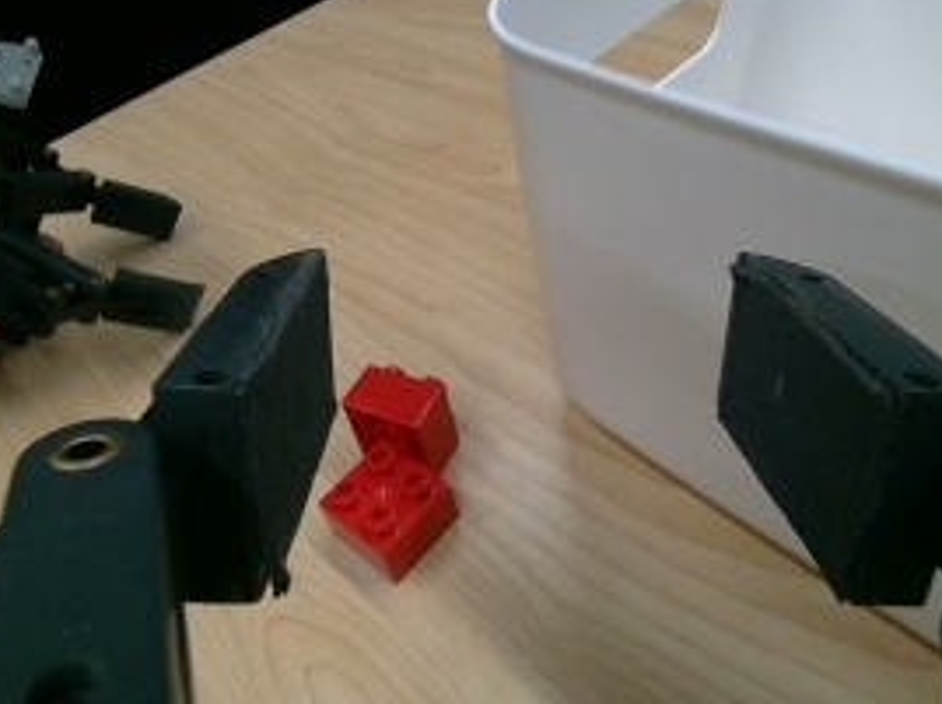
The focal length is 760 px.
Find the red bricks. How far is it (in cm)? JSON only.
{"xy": [397, 471], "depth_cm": 24.9}
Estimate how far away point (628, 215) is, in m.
0.176
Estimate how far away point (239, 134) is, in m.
0.479
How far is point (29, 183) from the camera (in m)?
0.345
